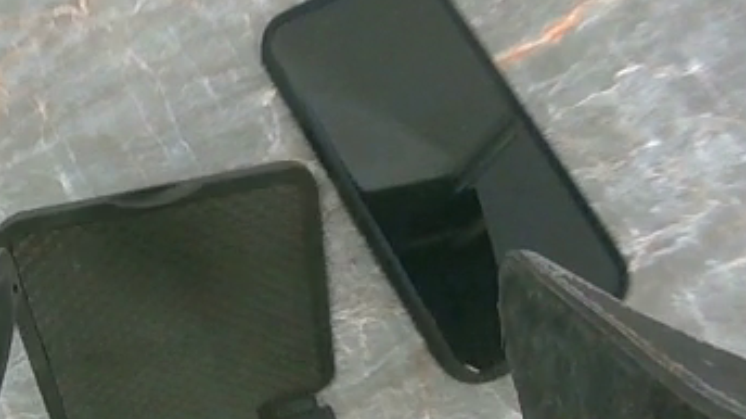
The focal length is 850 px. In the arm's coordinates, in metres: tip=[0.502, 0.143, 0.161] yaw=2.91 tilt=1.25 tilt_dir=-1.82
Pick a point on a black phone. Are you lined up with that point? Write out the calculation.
Black phone: pixel (447, 174)
Going straight down, the gripper lands at: (249, 320)
Gap right in the image ~ 0.072 m
Gap up in the image ~ 0.068 m
Image right, in the arm's axes = (cos(yaw), sin(yaw)) = (cos(2.91), sin(2.91)) = (-0.973, 0.230)
Image up, in the arm's axes = (-sin(yaw), cos(yaw)) = (-0.230, -0.973)
Move = gap right * image right + gap up * image up = 0.072 * (-0.973, 0.230) + 0.068 * (-0.230, -0.973) = (-0.086, -0.050) m
Goal = tip + move = (0.502, 0.143) + (-0.086, -0.050) = (0.416, 0.093) m
Distance to move = sqrt((-0.086)**2 + (-0.050)**2) = 0.099 m
Lined up (within 0.02 m)? 0.099 >= 0.02, so no
